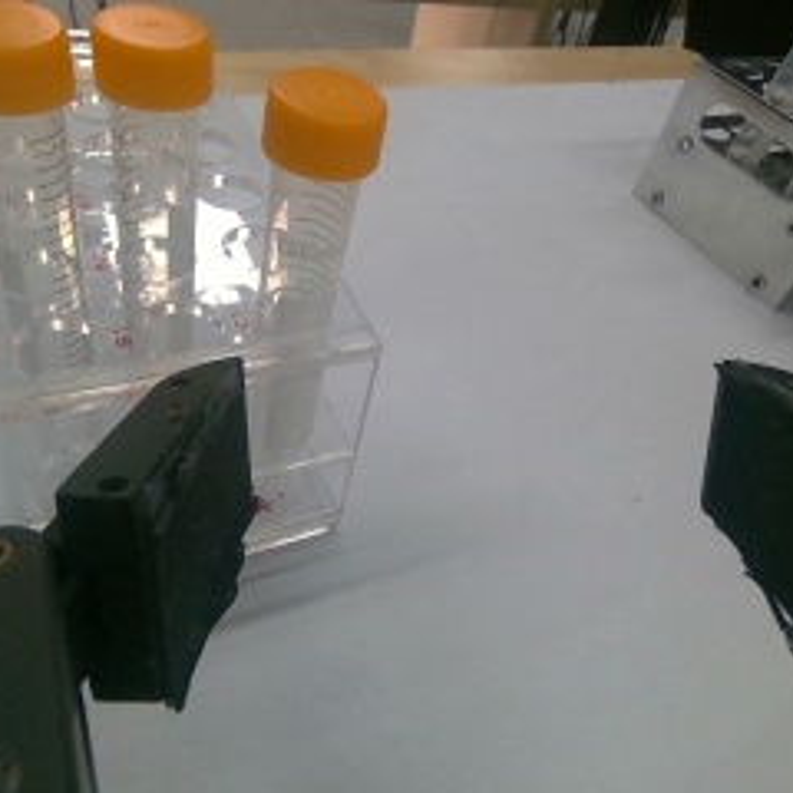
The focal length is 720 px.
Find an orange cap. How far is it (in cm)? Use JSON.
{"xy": [325, 110], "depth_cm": 11.8}
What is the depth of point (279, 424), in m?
0.16
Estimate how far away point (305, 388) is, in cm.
15.6
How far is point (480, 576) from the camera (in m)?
0.20
